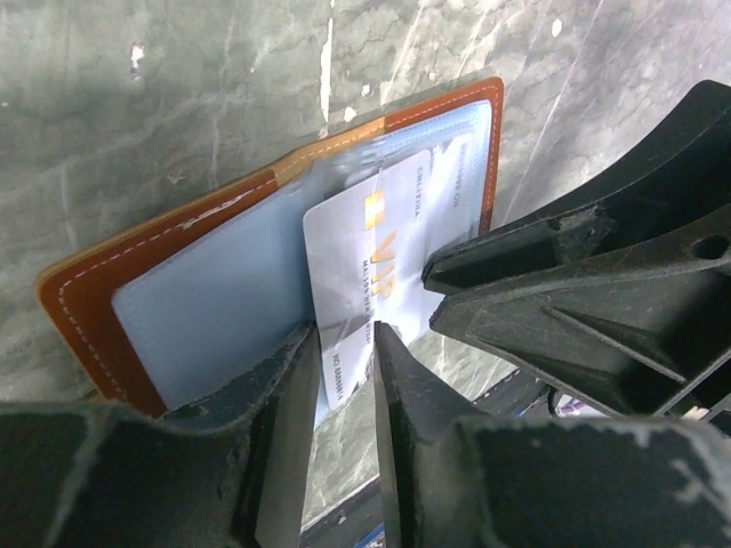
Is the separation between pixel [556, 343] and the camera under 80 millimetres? nope
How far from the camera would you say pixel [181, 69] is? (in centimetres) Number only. 10
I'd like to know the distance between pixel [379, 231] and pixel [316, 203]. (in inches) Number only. 1
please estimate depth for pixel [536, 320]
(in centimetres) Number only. 15
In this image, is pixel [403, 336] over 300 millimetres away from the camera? nope
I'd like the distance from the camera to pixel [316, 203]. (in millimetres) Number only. 124
